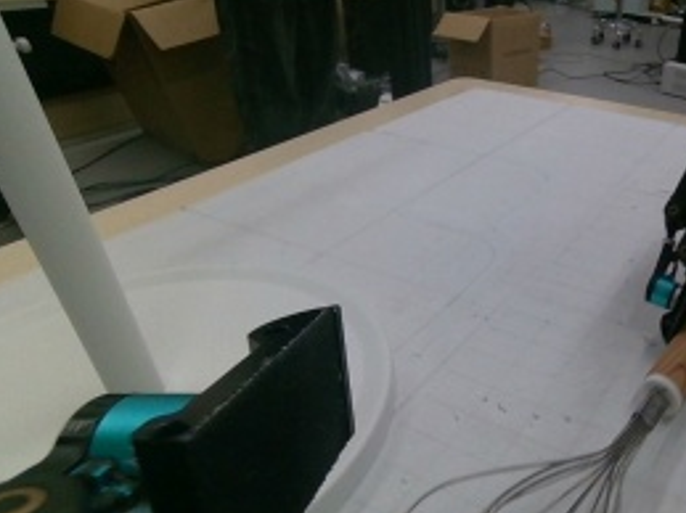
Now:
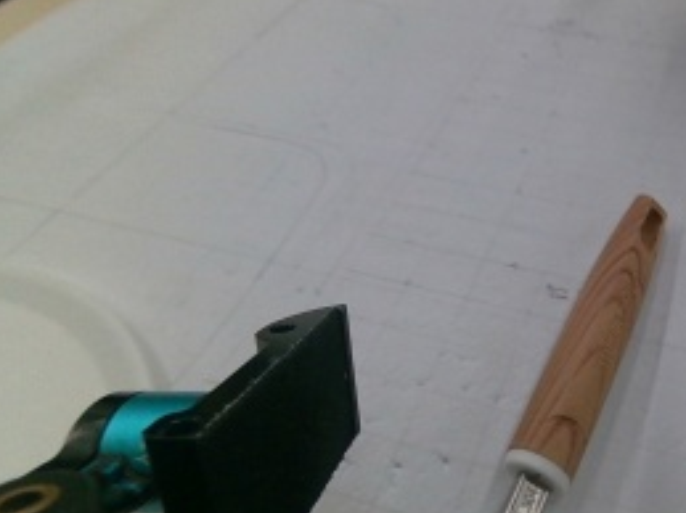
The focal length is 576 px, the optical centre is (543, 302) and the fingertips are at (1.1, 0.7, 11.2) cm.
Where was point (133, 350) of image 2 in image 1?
[375, 328]
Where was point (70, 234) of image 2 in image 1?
[331, 266]
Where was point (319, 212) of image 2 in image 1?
[489, 276]
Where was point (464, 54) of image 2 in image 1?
[592, 201]
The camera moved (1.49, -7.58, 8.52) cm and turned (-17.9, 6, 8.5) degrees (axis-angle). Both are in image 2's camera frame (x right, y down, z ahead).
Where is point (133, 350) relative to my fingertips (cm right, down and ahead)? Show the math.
Match in image 1: (375, 328)
Lens distortion: small
Corrected for the turn = (375, 328) rotated by (17.9, -6, -8.5) degrees = (293, 174)
Parallax in y = 174 - 350 = -176 px
Pixels from centre = 174 - 302 = -128 px
Depth = (focal length * move down - pixels from centre * move ahead) / parallax = (576 * (-7.58) - (-128) * 8.52) / (-176) = (-4366.08 - (-1090.56)) / (-176) = -3275.52 / (-176) = 18.6 cm
Right of the camera ≈ -13.4 cm
Down from the camera ≈ 1.6 cm
Offset = (right, down, depth) - fingertips = (-13.4, 1.6, 18.6) - (1.1, 0.7, 11.2) = (-14.5, 0.9, 7.4) cm
Would closing now pinch that exact spot? no
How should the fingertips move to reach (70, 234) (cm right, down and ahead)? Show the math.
Match in image 1: (331, 266)
Lens distortion: small
Corrected for the turn = (331, 266) rotated by (17.9, -6, -8.5) degrees = (225, 111)
Parallax in x = 225 - 70 = 155 px
Pixels from centre = 225 - 543 = -318 px
Depth = (focal length * move right - pixels from centre * move ahead) / parallax = (576 * 1.49 - (-318) * 8.52) / 155 = (858.24 - (-2709.36)) / 155 = 3567.6 / 155 = 23.0 cm
Right of the camera ≈ -19.2 cm
Down from the camera ≈ -2.8 cm
Offset = (right, down, depth) - fingertips = (-19.2, -2.8, 23.0) - (1.1, 0.7, 11.2) = (-20.3, -3.5, 11.8) cm
Would closing now pinch that exact spot? no
